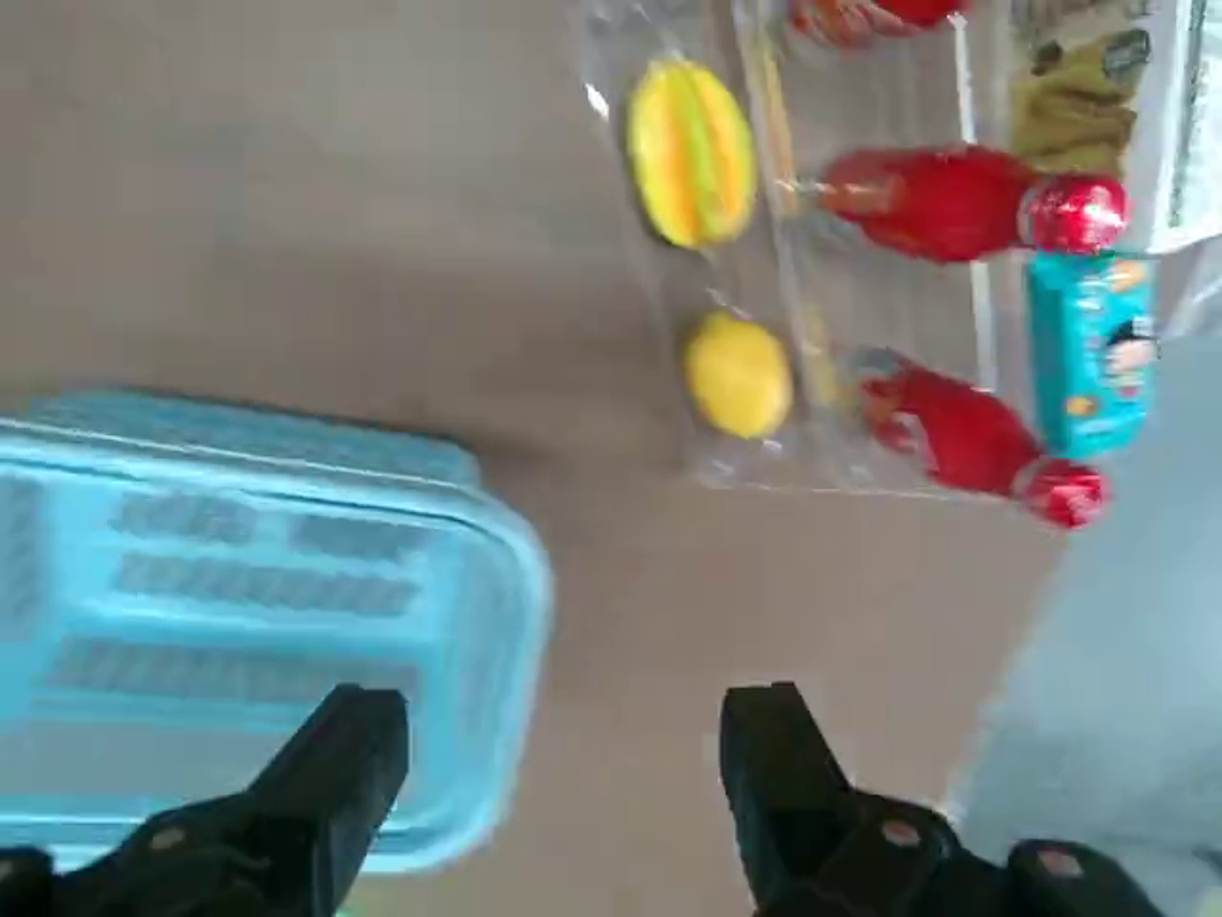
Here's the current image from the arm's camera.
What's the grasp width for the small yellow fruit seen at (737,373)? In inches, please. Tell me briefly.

Close to 3.1 inches.

